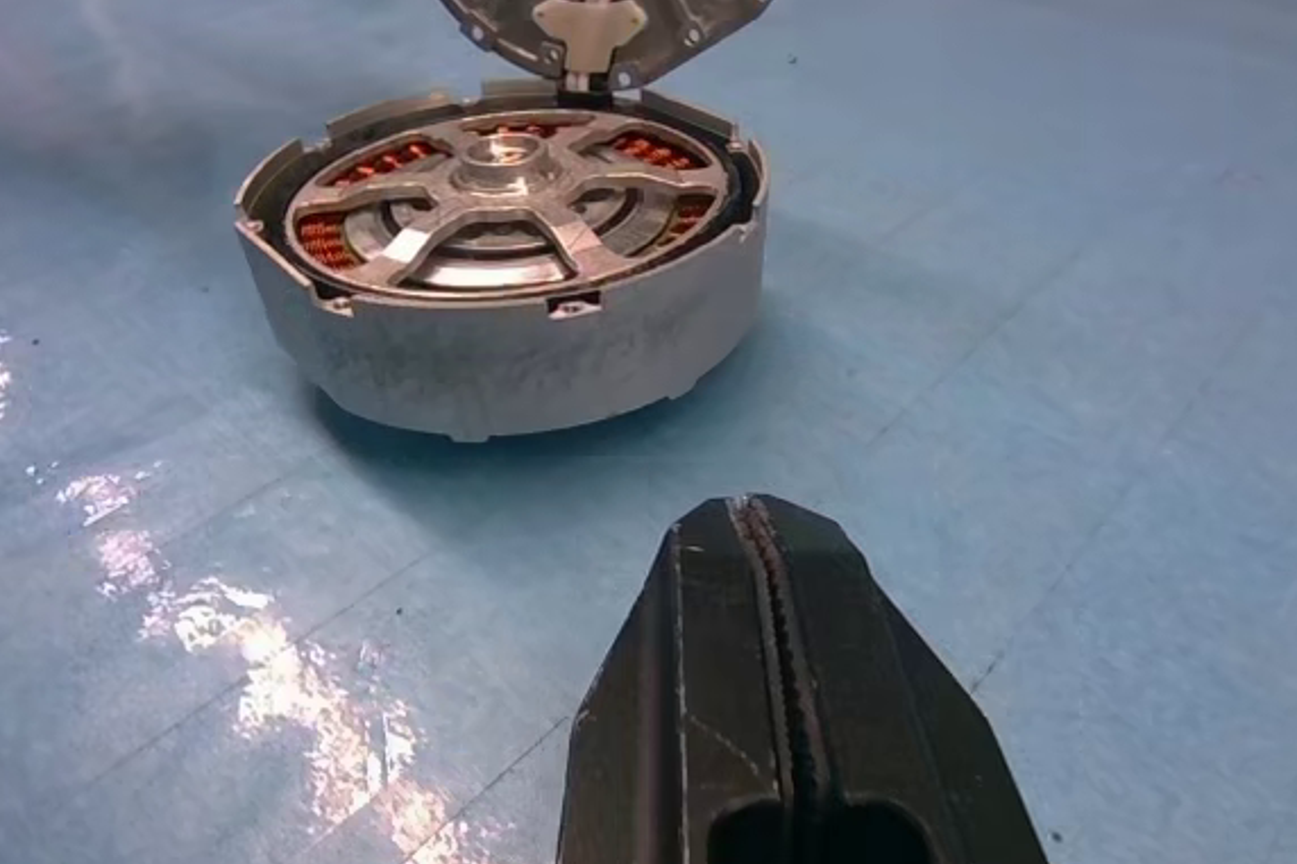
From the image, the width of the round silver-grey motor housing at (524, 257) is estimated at 9.7 cm.
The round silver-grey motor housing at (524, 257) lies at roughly 16.4 cm from the camera.
